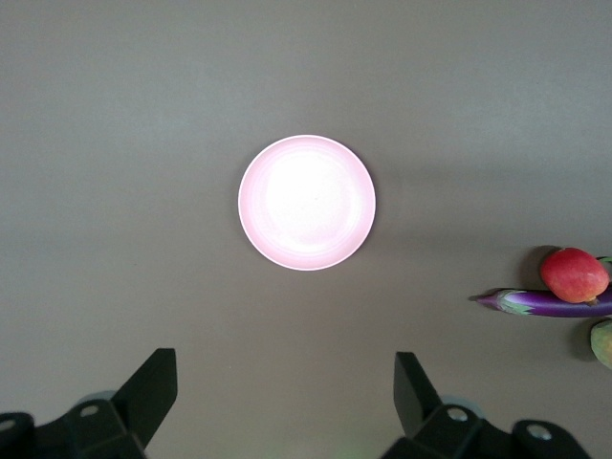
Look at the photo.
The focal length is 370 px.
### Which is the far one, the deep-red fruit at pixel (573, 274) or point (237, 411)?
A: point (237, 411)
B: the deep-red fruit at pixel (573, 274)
A

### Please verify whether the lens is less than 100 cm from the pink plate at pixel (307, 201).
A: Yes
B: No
A

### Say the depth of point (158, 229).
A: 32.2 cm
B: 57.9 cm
B

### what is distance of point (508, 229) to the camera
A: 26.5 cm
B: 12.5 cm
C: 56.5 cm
C

